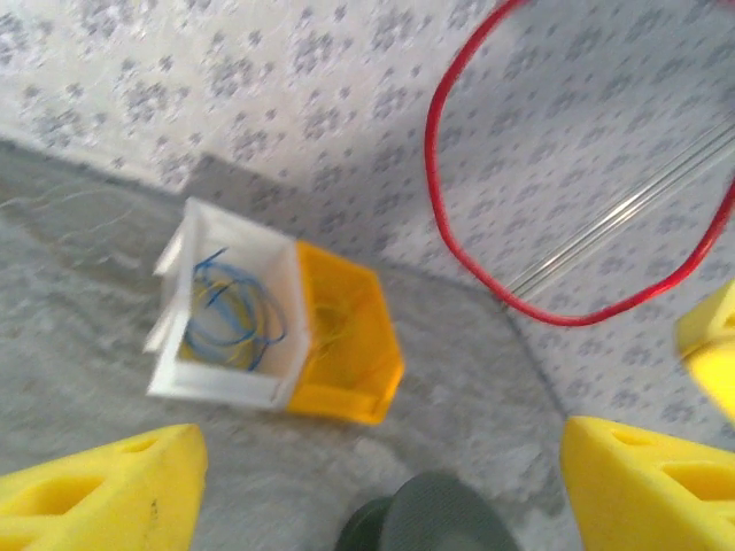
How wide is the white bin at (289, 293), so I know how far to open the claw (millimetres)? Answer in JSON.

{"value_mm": 138}

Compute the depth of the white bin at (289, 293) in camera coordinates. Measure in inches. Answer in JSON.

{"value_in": 17.8}

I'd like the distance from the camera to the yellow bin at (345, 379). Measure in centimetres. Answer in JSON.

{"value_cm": 52.6}

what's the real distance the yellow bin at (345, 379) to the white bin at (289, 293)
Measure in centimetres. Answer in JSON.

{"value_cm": 13.7}

